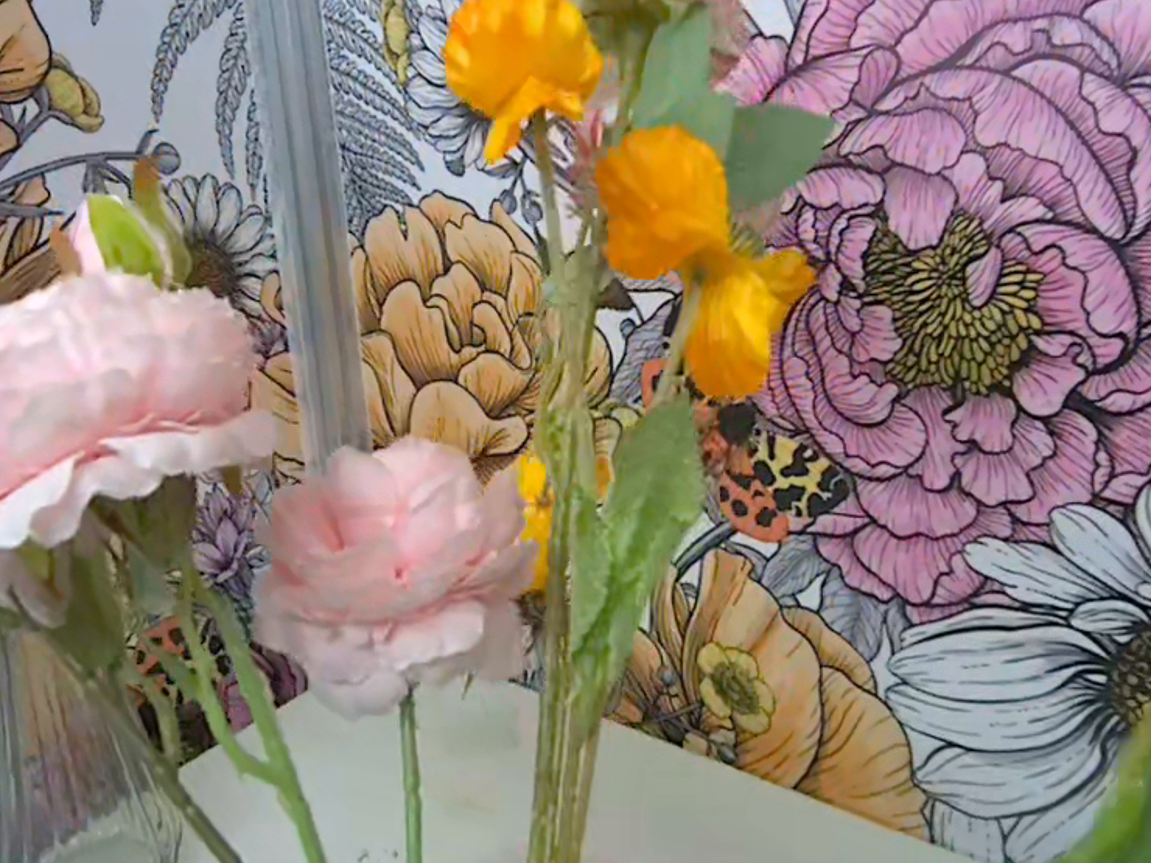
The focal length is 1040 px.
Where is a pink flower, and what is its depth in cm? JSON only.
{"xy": [403, 560], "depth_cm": 25.0}
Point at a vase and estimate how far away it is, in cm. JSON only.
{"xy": [83, 826], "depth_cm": 59.1}
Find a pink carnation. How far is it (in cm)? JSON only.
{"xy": [92, 384], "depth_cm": 19.8}
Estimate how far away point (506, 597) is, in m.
0.27
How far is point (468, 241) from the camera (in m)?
0.76
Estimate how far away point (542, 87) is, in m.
0.23
